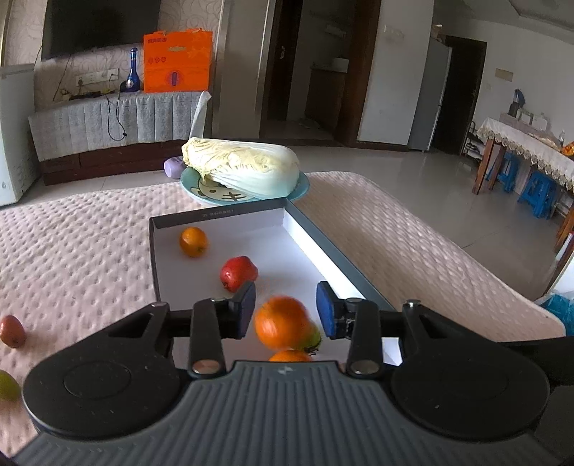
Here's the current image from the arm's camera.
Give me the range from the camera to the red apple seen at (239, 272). 24 centimeters
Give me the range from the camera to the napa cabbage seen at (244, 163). 38 centimeters
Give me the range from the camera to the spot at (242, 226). 33 centimeters
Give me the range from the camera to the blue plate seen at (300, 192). 40 centimeters
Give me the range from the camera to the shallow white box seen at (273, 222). 36 centimeters
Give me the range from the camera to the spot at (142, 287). 24 centimeters
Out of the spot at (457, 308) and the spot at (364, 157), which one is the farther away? The spot at (364, 157)
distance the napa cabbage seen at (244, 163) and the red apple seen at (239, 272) 19 centimeters
